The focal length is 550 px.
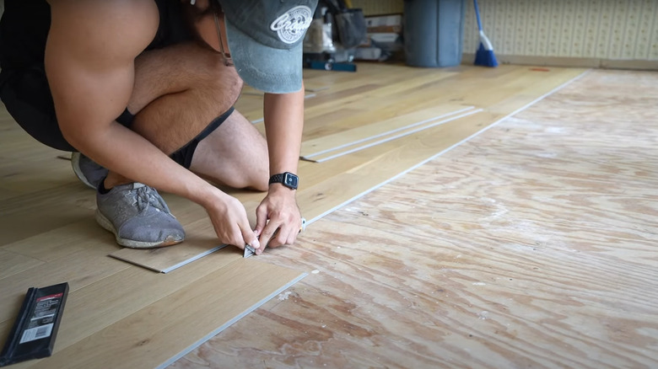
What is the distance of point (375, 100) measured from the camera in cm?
316

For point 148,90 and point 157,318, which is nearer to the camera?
point 157,318

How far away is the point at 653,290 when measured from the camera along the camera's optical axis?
1031mm

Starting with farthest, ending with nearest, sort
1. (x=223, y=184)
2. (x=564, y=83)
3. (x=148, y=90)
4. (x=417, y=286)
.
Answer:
(x=564, y=83) > (x=223, y=184) > (x=148, y=90) > (x=417, y=286)

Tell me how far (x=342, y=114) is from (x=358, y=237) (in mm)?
1540

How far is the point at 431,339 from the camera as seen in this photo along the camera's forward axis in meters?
0.90

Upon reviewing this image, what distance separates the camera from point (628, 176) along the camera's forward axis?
1704 mm

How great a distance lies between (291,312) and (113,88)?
524 mm

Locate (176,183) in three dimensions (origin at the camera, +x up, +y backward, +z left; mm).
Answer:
(3, -1146, 317)

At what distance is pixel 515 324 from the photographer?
3.06 feet

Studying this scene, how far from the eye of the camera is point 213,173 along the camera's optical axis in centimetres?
160

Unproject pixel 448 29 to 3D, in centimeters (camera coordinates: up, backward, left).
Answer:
(132, -468, -101)

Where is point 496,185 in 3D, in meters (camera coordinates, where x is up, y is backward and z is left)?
(0.00, -1.64, -0.50)

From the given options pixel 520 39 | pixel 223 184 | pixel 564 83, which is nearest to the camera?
pixel 223 184

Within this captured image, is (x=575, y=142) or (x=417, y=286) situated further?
(x=575, y=142)

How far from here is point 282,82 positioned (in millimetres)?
1021

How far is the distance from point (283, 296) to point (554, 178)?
3.45 feet

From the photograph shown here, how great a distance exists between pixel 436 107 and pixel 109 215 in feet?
6.50

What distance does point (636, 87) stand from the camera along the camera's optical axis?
3467 mm

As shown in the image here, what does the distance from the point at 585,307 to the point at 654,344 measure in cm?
13

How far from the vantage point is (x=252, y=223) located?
4.49 feet

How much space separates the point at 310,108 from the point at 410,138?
0.87 m

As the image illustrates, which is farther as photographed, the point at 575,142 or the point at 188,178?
the point at 575,142
